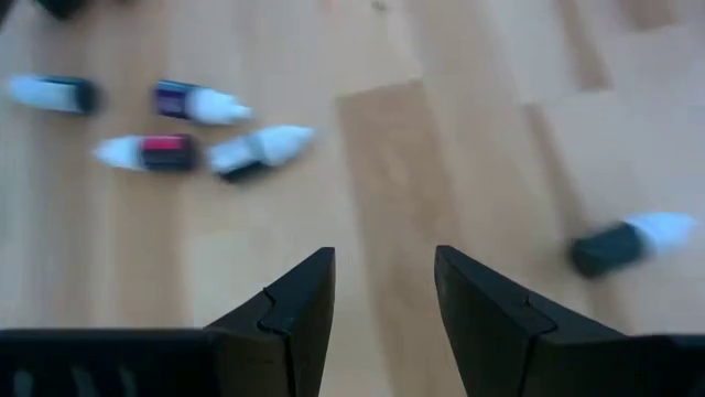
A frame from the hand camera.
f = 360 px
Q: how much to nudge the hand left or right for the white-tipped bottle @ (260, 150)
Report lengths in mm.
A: 54 millimeters left
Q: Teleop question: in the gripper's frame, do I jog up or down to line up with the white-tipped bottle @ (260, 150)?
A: up
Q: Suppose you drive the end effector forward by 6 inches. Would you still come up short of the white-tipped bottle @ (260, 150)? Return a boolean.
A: false
